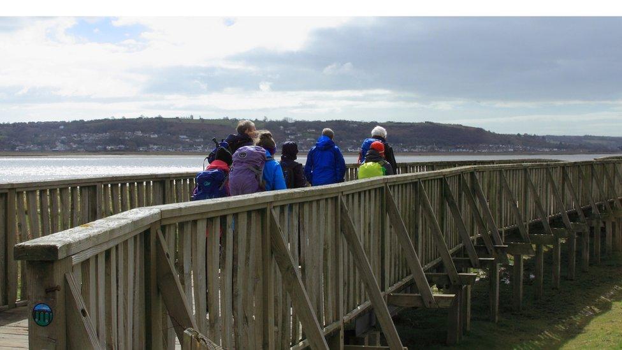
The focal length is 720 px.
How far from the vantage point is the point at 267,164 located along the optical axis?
284 inches

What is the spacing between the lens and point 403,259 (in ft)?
31.0

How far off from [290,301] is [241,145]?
2.76 metres

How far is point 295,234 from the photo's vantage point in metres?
5.75

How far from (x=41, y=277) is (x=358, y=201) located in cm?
511

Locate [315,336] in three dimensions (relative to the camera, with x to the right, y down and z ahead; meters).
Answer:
(0.04, 1.26, 5.62)

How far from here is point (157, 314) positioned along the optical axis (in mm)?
3729

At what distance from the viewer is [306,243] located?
6051 mm

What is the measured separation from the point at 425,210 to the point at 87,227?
24.1ft

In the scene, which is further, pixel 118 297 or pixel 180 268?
pixel 180 268

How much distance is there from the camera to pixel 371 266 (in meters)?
7.92

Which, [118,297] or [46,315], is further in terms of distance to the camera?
[118,297]

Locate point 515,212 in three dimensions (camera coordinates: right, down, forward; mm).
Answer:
(4294, 791, 15148)

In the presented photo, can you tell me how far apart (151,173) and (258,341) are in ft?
18.4

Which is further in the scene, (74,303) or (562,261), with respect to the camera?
(562,261)

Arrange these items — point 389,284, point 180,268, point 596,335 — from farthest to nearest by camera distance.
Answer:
1. point 596,335
2. point 389,284
3. point 180,268

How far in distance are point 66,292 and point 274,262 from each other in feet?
9.33

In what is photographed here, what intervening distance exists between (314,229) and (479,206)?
867 cm

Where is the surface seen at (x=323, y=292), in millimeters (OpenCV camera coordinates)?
(113, 1070, 6574)

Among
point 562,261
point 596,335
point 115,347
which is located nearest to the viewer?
point 115,347

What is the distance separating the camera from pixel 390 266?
8.87m

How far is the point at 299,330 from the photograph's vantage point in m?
6.18

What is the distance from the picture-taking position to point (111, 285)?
3.23m
